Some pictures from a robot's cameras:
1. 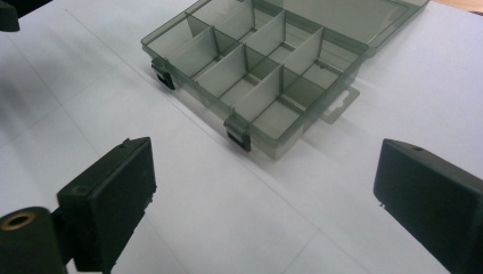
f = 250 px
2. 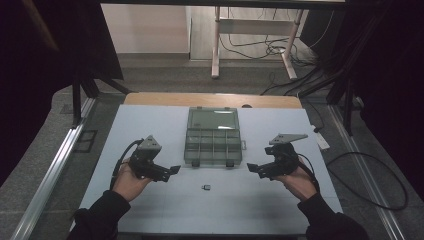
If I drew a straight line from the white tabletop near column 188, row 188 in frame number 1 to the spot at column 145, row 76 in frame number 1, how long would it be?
approx 16 centimeters
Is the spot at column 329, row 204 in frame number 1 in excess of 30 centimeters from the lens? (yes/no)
No
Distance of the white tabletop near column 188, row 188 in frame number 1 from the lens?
Looks like 22 centimeters.
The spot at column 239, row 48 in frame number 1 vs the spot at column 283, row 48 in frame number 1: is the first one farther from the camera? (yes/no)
No
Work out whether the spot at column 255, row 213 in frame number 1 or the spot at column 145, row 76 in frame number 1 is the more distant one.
The spot at column 145, row 76 in frame number 1 is deeper.
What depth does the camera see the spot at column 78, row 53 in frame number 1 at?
I'd say 34 centimeters.
